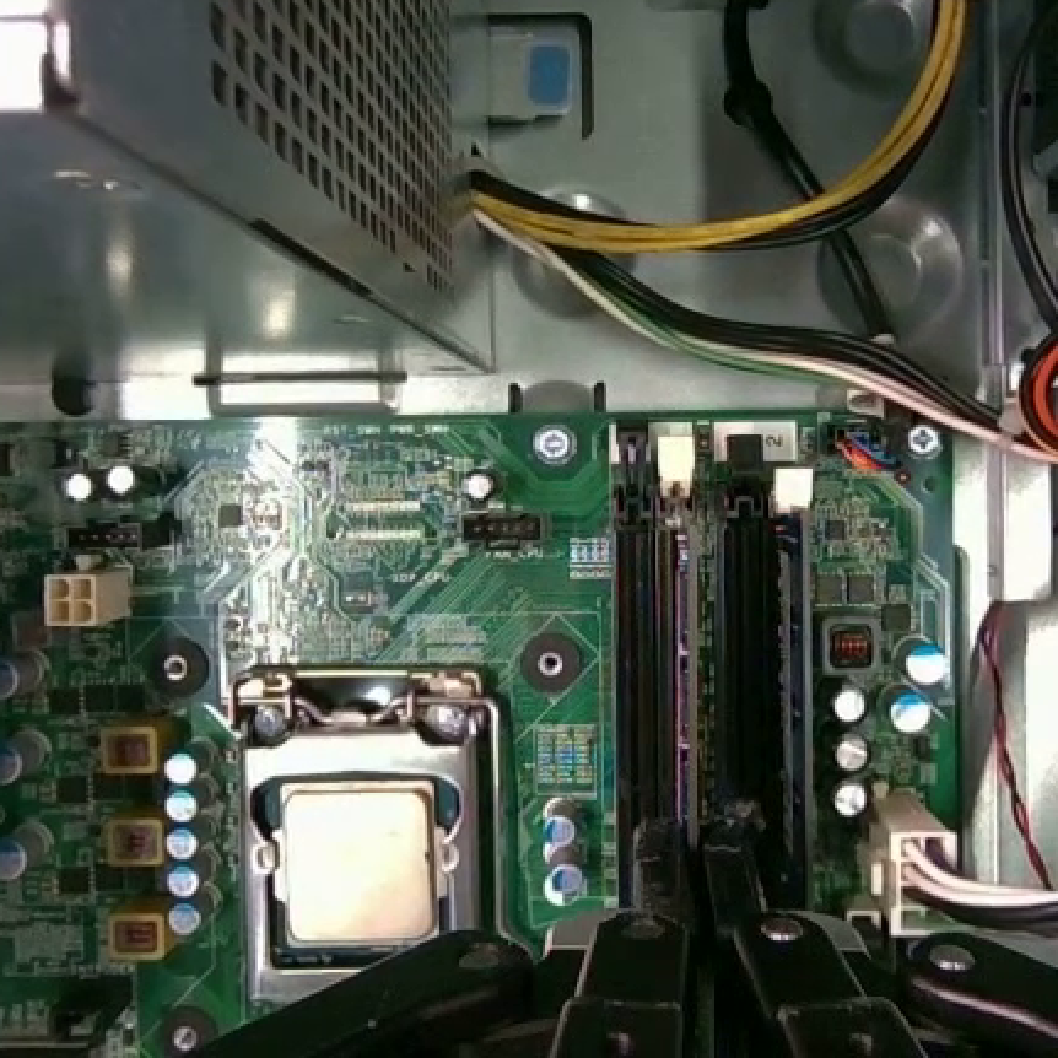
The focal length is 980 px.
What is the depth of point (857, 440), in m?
0.190
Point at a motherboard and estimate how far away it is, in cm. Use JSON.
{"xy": [239, 708], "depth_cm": 19.0}
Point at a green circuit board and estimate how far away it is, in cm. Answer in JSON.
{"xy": [305, 541], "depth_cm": 19.3}
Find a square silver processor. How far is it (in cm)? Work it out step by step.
Position in the image: (354, 838)
Opposite edges: (357, 781), (357, 946)
Size in the image = 946 - 781 = 165 px
Real size ≈ 3.3 cm
Distance = focal length · real size / size in the image = 980 · 3.3 / 165 = 19.6 cm
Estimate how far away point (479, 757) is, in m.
0.190
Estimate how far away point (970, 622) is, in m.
0.201
